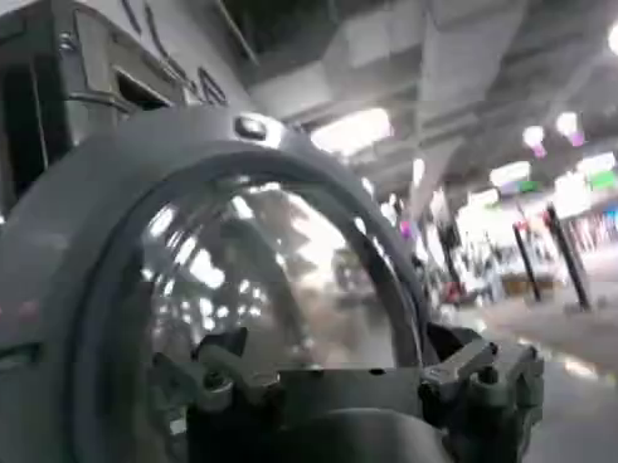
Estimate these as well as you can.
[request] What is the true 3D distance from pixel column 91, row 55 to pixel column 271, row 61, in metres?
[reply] Around 4.92 m, point to point.
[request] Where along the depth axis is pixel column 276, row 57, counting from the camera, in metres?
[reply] About 5.03 m.
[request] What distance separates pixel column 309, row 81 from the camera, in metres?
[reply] Approximately 5.20 m.
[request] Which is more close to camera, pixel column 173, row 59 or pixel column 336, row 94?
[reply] Pixel column 173, row 59 is closest.
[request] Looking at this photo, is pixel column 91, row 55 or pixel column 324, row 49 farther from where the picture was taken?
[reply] My answer is pixel column 324, row 49.
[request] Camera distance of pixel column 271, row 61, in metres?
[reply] About 5.05 m from the camera.
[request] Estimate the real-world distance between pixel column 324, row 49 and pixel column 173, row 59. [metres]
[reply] Close to 2.31 m.
